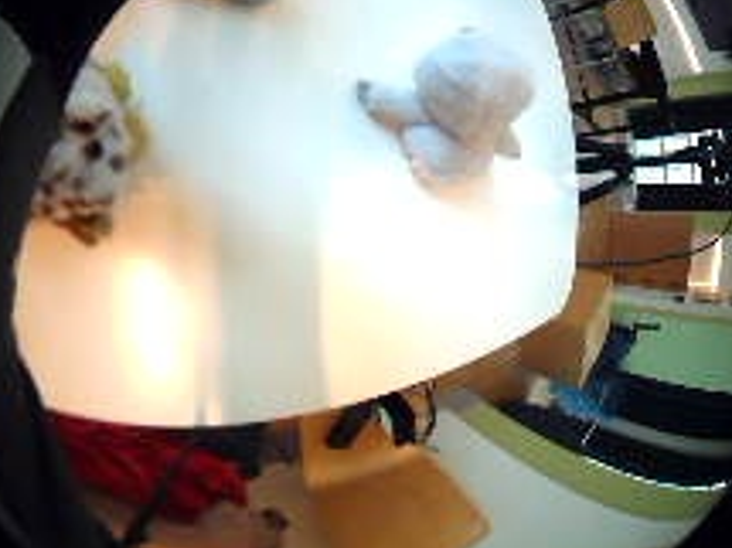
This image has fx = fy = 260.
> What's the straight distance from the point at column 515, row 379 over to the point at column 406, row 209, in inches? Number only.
79.1
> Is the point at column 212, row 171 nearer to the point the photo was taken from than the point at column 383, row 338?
yes
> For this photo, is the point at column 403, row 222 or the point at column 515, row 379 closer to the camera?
point at column 403, row 222
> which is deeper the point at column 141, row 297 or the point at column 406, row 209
point at column 406, row 209
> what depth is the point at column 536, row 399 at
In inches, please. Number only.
65.1
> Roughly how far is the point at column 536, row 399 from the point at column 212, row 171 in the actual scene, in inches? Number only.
90.8
